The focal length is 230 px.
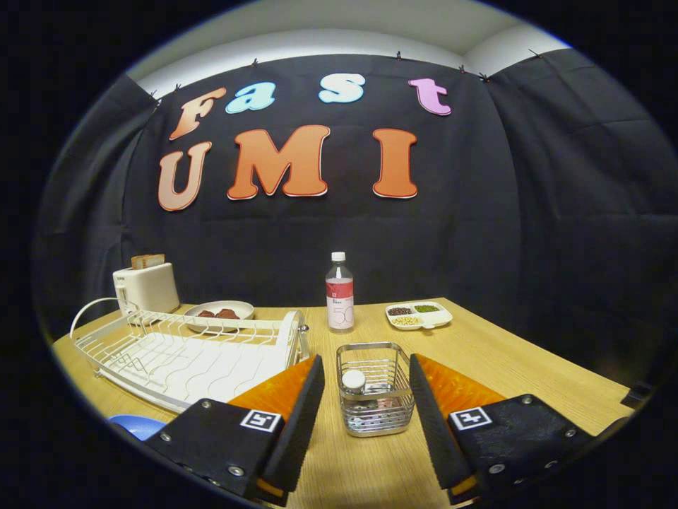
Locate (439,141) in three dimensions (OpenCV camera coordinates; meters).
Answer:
(0.357, -0.487, 0.703)

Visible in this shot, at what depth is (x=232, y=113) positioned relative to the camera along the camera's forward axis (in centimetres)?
68.6

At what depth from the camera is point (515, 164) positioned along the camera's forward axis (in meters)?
0.653

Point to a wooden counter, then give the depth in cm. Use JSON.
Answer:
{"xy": [506, 353], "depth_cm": 28.9}

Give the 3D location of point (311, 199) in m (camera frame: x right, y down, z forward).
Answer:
(-0.091, -0.199, 0.715)

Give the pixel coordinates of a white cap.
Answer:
(352, 383)

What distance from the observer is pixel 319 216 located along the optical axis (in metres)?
0.718

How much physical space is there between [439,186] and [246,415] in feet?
2.724

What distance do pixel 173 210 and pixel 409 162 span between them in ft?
2.930

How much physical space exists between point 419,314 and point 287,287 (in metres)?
0.426

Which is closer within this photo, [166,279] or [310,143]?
[166,279]

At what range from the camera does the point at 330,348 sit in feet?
1.318

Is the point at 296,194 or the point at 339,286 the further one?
the point at 296,194

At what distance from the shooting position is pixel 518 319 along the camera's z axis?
2.165 ft

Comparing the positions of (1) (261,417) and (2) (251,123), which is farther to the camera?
(2) (251,123)

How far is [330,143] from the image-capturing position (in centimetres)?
70.1

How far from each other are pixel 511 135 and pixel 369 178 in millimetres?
671

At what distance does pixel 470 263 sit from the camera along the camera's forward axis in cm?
71.7

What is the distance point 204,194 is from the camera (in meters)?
0.708
